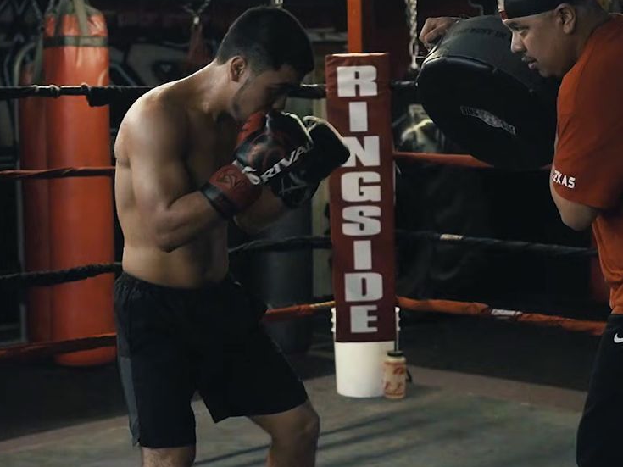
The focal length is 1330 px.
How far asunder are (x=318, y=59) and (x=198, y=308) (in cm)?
474

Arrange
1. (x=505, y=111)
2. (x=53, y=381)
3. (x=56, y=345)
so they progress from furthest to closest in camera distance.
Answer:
(x=53, y=381), (x=56, y=345), (x=505, y=111)

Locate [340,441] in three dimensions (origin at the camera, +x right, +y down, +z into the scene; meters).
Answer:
(0.08, 0.56, 3.57)

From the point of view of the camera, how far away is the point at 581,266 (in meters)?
6.65

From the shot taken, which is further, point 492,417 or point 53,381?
point 53,381

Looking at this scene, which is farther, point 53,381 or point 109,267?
point 53,381

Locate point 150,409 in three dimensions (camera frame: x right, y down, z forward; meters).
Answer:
(-0.27, 0.29, 2.21)

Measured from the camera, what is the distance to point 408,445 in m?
3.50

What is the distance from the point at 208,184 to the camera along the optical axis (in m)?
2.15

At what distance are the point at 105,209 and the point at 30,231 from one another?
34cm

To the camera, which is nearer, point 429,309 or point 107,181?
point 429,309

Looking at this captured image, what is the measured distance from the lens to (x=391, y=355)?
160 inches

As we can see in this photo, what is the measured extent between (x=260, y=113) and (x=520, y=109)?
0.48 m

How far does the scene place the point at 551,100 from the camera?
2.29m

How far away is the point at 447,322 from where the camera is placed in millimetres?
5878

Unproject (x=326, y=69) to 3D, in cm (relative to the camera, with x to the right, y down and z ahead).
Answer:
(5, -48, 389)

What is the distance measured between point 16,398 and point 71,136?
1021 millimetres

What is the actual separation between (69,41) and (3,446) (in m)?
1.69

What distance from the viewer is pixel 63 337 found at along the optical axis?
196 inches

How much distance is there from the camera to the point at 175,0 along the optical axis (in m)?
6.41

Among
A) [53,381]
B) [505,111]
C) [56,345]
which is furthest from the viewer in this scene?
[53,381]

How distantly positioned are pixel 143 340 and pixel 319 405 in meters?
1.83

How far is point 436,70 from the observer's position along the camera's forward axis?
2466 mm
